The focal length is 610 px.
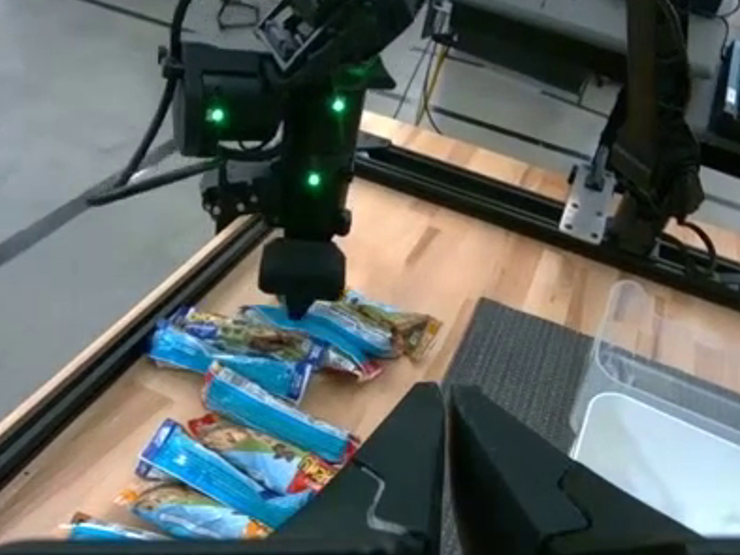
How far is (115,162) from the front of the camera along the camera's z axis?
219.8 cm

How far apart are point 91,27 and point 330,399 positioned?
3.17 meters

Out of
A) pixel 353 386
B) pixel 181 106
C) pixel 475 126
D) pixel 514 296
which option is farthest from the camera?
pixel 475 126

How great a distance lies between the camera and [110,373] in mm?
467

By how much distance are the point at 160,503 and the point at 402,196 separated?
46.4 cm

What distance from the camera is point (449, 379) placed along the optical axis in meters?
0.52

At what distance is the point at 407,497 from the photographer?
0.06 metres

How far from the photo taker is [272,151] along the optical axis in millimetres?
441

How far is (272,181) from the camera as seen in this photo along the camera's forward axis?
17.60 inches

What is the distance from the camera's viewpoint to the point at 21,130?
2272mm

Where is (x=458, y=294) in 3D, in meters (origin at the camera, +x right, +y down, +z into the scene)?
(0.089, 0.017, 0.613)

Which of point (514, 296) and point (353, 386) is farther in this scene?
point (514, 296)

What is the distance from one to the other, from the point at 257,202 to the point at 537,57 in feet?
2.22

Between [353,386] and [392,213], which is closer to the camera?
[353,386]

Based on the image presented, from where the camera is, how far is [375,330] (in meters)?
0.52

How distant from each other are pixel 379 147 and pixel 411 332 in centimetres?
33.1

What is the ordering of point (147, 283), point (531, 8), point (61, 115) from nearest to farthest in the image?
point (531, 8) → point (147, 283) → point (61, 115)

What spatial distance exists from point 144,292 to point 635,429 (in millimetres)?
1538

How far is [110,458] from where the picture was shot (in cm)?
42.1

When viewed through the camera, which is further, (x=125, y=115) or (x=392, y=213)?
(x=125, y=115)

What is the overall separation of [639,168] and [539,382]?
0.839 feet

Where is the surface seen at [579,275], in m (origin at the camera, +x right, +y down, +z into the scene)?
(0.231, -0.002, 0.668)

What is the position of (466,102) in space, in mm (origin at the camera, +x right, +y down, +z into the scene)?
(473, -857, 3015)
